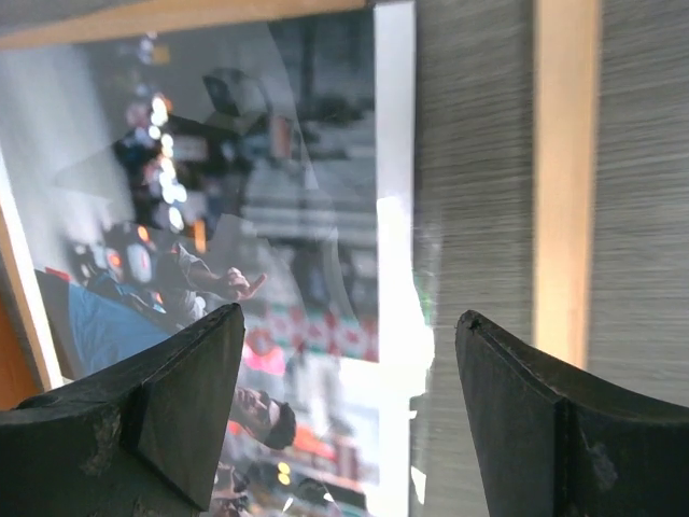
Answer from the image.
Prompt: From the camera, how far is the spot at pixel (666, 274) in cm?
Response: Approx. 17.7 centimetres

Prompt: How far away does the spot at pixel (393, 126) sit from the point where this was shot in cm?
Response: Approx. 20.4 centimetres

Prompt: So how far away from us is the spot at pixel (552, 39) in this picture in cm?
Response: Approx. 16.9 centimetres

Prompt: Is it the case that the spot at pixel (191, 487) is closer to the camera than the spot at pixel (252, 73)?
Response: Yes

